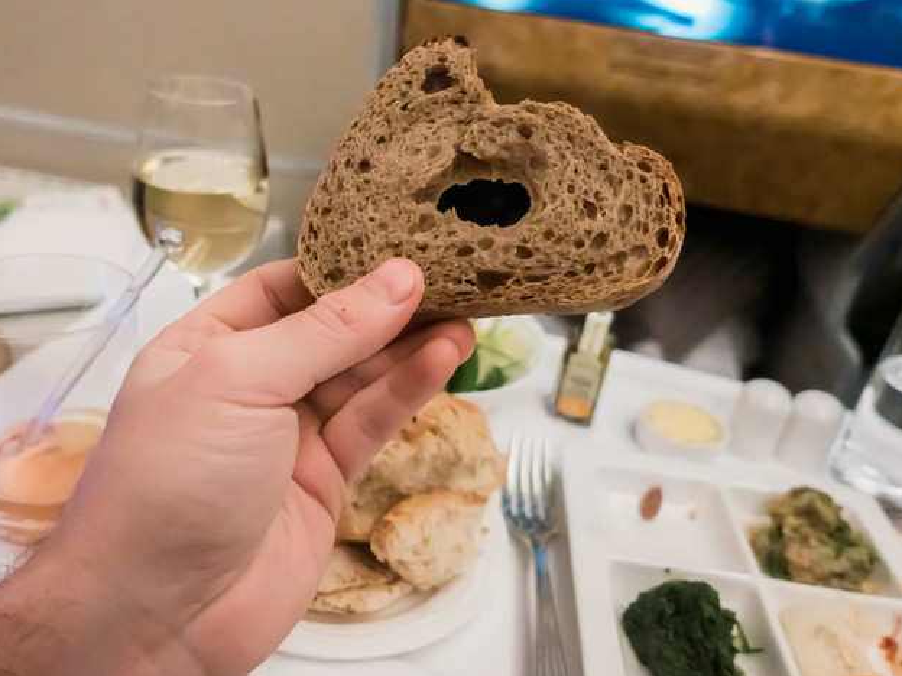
Tell me which of the wine glass at [201, 174] and the metal fork at [538, 533] sits nearer to the lens.
Answer:
the metal fork
What depth does the camera see the drinking glass at [19, 376] at? Use inches.
Answer:
approx. 15.1 in
What gripper opening do I need for the wine glass at [201, 174]? Use inches.
Answer:
approx. 2.6 in
